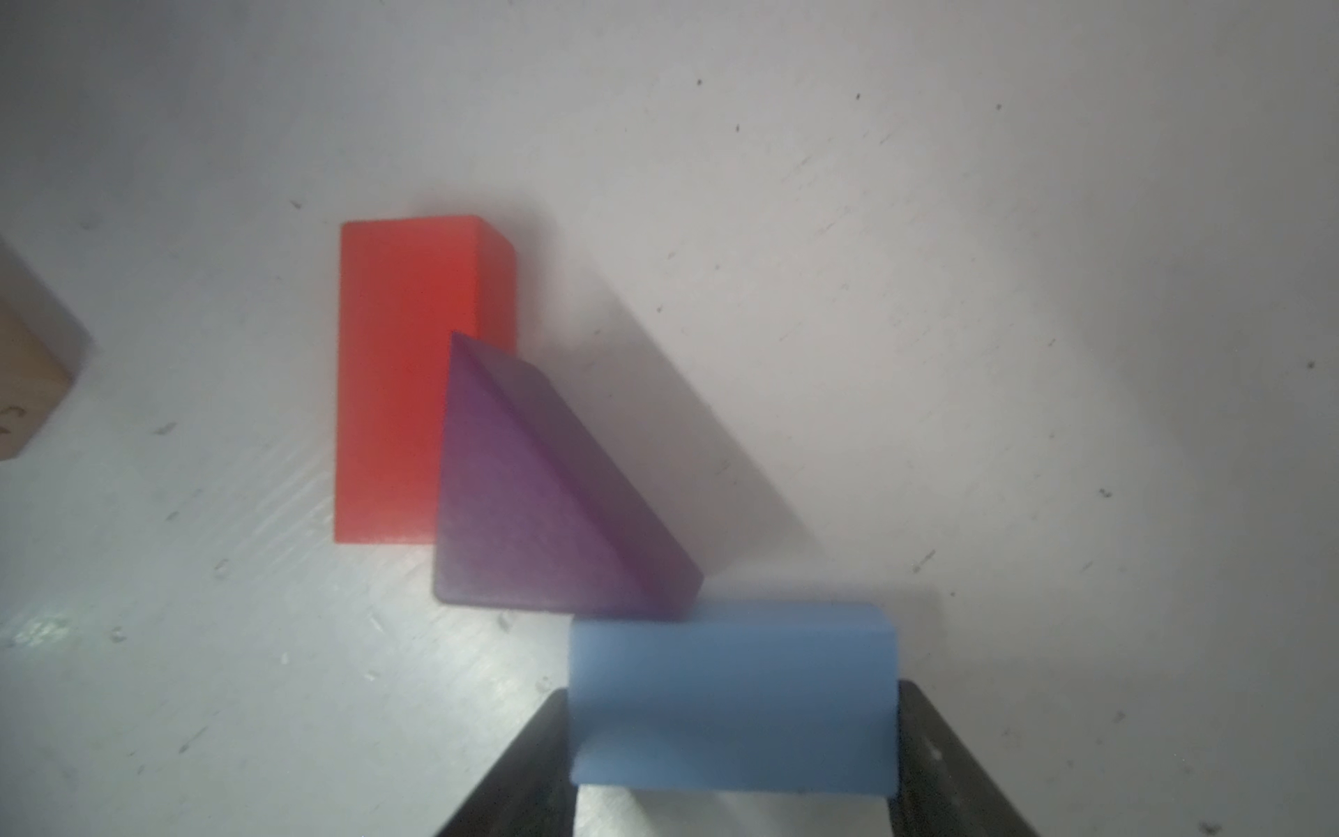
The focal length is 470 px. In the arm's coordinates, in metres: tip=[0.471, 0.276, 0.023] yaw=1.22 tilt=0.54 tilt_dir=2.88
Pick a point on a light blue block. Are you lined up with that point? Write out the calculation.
Light blue block: pixel (732, 695)
Spot straight below the gripper: (703, 696)
Offset right in the image ≈ 0.005 m
Offset up in the image ≈ 0.007 m
Image right, in the arm's axes = (cos(yaw), sin(yaw)) = (cos(1.22), sin(1.22)) = (0.344, 0.939)
Image up, in the arm's axes = (-sin(yaw), cos(yaw)) = (-0.939, 0.344)
Move = offset right · image right + offset up · image up = 0.005 · (0.344, 0.939) + 0.007 · (-0.939, 0.344) = (-0.005, 0.007) m
Target = tip + move = (0.471, 0.276) + (-0.005, 0.007) = (0.466, 0.283) m
Length of the move = √((-0.005)² + 0.007²) = 0.009 m
Lined up (within 0.02 m)? 0.009 < 0.02, so yes
